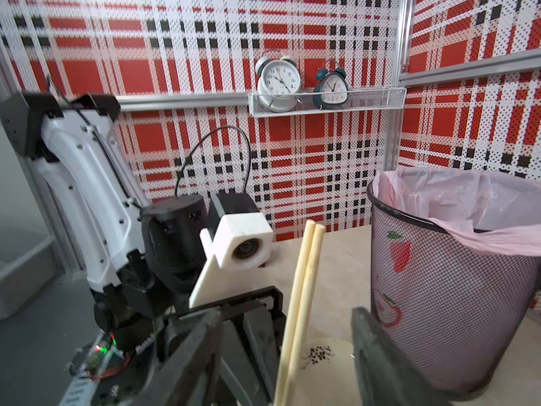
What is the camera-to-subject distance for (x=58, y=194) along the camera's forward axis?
1.113ft

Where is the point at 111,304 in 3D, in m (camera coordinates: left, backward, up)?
(0.247, -0.372, -0.148)

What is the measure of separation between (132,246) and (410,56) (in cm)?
85.9

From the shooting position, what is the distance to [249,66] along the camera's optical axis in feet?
2.049

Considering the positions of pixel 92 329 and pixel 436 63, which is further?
pixel 436 63

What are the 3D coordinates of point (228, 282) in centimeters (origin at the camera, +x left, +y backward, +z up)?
(3.2, -17.9, -5.7)

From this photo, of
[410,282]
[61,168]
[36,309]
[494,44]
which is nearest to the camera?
[410,282]

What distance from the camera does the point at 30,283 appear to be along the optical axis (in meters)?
0.592

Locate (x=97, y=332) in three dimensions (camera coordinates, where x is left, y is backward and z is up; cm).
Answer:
(35.3, -49.2, -24.7)

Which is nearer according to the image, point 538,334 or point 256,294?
point 256,294

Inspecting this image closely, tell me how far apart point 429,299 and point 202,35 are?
27.69 inches

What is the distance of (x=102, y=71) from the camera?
0.563 meters

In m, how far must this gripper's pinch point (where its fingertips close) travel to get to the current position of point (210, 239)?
0.088

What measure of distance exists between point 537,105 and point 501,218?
0.267 m

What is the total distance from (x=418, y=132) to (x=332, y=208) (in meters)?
0.359

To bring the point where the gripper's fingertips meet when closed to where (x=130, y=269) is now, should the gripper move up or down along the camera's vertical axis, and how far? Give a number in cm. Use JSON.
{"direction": "down", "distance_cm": 2.3}

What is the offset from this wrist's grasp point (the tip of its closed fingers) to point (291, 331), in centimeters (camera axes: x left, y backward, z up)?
(-0.4, -1.3, -0.8)

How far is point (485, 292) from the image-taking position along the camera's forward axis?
0.249m

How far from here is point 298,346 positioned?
10.7 cm

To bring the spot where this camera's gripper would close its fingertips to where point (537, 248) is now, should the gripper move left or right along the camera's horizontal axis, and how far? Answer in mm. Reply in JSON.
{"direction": "right", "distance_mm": 158}

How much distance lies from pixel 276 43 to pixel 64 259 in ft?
2.646

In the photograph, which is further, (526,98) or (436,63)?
(436,63)

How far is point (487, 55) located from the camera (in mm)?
473

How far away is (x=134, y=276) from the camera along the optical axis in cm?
27.5

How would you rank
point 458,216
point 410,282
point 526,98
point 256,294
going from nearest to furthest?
point 256,294 → point 410,282 → point 458,216 → point 526,98

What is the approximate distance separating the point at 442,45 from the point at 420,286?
622 mm

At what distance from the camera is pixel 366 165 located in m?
0.807
